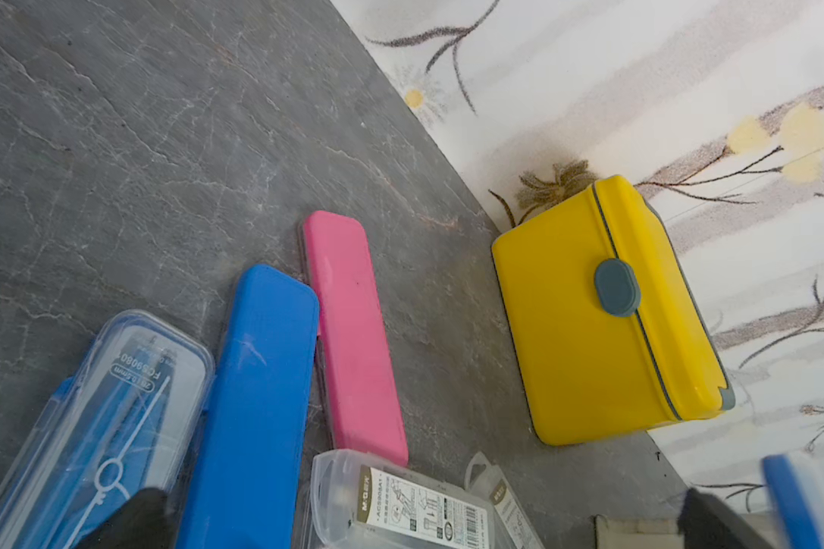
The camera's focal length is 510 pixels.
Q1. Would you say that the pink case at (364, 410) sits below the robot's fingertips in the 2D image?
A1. No.

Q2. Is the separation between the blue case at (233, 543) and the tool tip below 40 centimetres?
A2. Yes.

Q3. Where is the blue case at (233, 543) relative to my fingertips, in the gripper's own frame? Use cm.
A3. The hand-frame displacement from the fingertips to the blue case at (233, 543) is 7.9 centimetres to the left, 11.5 centimetres down and 6.8 centimetres forward.

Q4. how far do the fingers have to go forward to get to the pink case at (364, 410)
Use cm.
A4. About 15.4 centimetres.

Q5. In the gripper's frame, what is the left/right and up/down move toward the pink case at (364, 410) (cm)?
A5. Move 3.5 centimetres to the left and 13.5 centimetres down.

